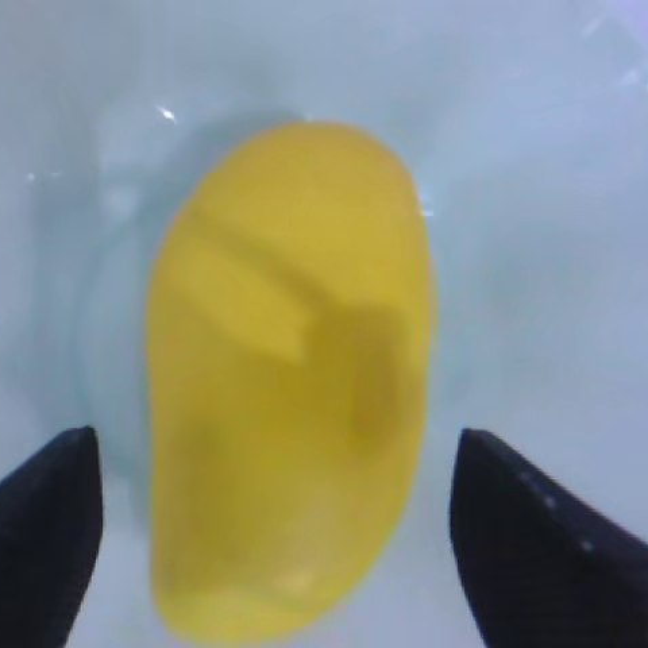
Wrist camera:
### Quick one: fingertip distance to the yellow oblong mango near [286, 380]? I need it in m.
0.021 m

